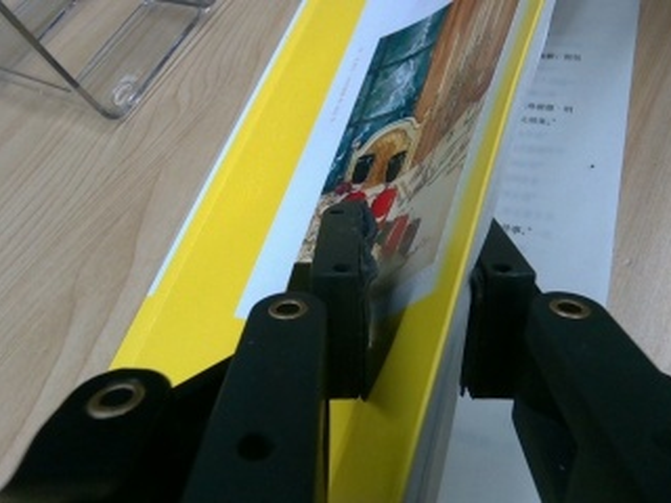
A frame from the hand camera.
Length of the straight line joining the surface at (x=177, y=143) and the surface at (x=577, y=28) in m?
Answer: About 0.183m
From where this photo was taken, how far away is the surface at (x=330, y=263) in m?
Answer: About 0.086m
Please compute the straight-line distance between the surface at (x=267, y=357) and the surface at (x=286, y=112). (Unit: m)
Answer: About 0.135m
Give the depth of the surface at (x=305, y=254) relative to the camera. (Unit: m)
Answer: About 0.145m
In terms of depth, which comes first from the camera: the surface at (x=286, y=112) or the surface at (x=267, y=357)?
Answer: The surface at (x=267, y=357)
